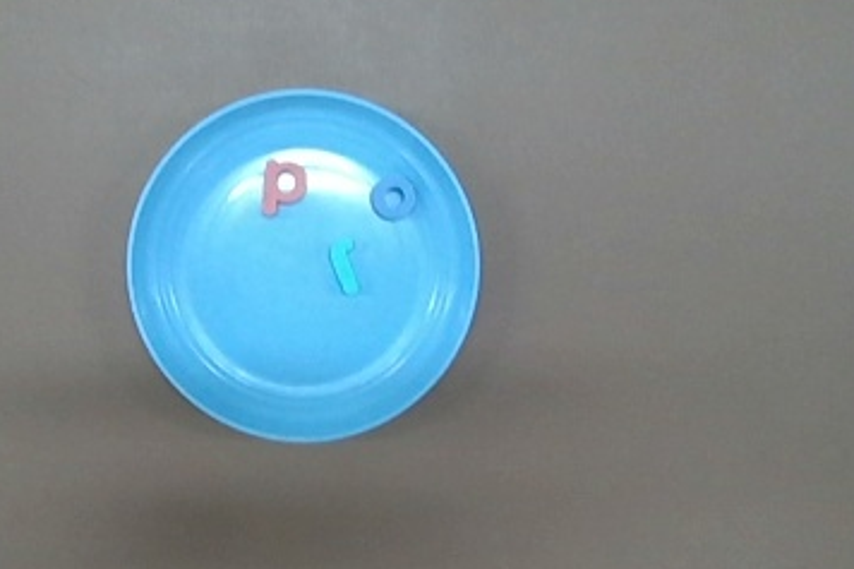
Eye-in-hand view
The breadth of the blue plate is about 0.198 meters.
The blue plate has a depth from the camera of 0.542 meters.
